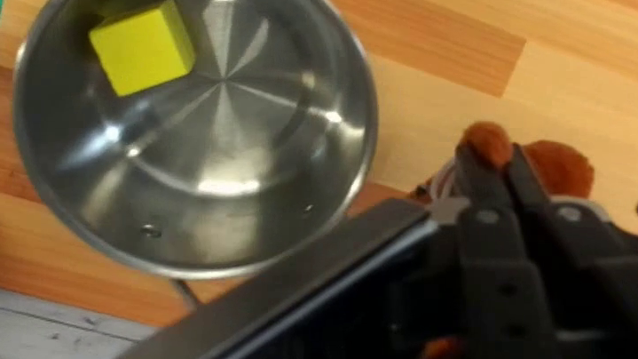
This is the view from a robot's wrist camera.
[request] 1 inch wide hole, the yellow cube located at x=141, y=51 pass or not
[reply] no
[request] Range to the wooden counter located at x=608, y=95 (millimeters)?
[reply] Somewhere near 318 millimeters.
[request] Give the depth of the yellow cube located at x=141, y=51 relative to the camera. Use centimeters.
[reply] 26.5 centimeters, roughly.
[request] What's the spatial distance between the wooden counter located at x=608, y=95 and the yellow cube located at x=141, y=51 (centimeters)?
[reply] About 21.5 centimeters, straight-line.
